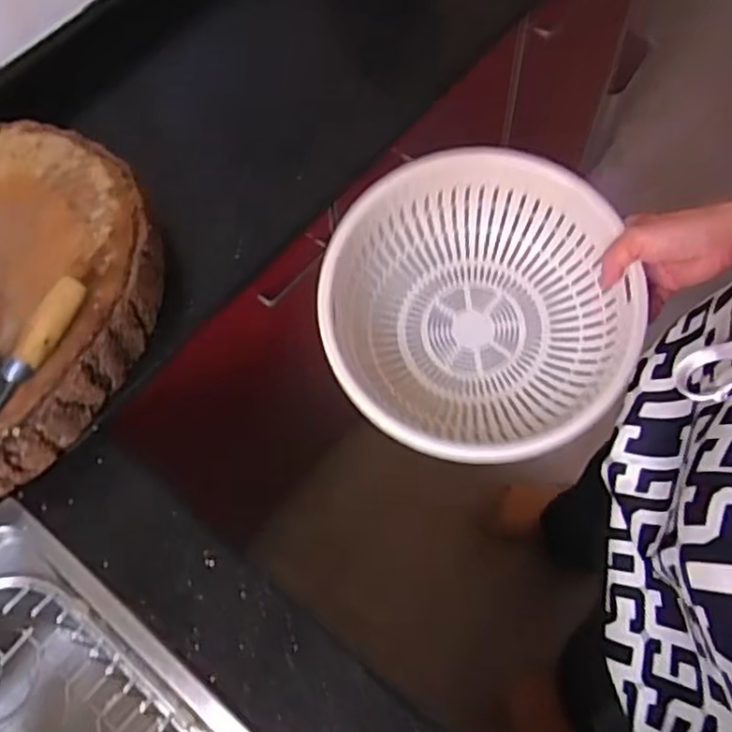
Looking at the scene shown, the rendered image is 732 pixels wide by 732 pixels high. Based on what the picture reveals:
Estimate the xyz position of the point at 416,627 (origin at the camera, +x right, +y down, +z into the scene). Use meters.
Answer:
(0.105, 0.547, 1.472)

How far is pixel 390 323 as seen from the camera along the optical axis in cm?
69.6

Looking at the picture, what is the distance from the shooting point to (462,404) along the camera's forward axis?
66.7cm

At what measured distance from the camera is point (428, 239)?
2.304ft

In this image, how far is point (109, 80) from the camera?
35.25 inches

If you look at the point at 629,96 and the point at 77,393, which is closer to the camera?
the point at 77,393

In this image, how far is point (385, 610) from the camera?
58.43 inches

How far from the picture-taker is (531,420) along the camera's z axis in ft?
2.133

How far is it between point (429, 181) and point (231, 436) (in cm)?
95.2

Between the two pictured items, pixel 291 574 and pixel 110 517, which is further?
pixel 291 574

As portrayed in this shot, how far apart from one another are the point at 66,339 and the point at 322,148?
60.4 centimetres

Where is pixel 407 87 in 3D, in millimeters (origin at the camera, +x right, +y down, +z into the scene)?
(62, -416, 1052)

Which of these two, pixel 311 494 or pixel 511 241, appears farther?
pixel 311 494

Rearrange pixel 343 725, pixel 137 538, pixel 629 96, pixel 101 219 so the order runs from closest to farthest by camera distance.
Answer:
pixel 343 725 → pixel 137 538 → pixel 101 219 → pixel 629 96

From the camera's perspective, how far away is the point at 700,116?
5.813 feet

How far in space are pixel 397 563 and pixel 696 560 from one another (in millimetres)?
1307

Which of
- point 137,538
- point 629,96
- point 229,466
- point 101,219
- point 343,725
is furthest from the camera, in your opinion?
point 629,96

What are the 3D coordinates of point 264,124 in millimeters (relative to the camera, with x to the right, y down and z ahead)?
(-148, -353, 1028)

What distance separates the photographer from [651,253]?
0.574 meters

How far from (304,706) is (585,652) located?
1.997 ft

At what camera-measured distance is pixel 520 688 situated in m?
1.416

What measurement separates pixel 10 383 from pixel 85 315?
8.1 cm

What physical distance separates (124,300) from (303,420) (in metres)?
0.939
